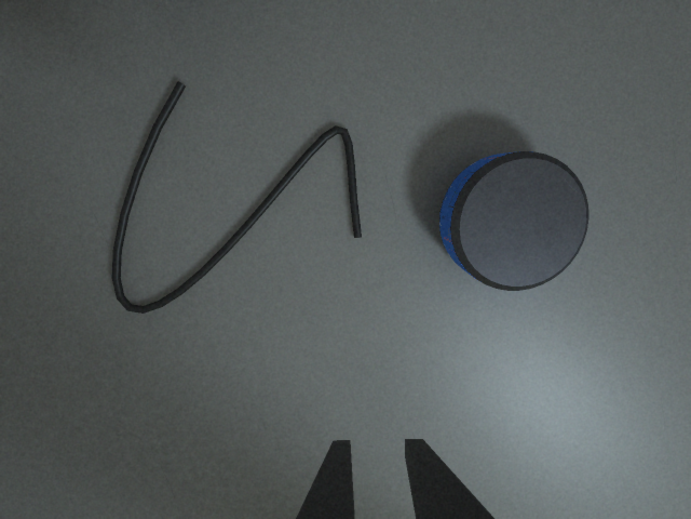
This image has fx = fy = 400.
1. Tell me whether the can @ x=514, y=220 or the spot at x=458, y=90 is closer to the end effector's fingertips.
the can @ x=514, y=220
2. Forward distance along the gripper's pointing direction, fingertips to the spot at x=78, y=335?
about 0.168 meters
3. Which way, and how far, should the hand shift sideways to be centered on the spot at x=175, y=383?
0.129 meters to the left
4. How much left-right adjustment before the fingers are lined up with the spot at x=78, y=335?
0.193 meters to the left
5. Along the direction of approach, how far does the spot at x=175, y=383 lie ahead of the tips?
about 0.169 meters
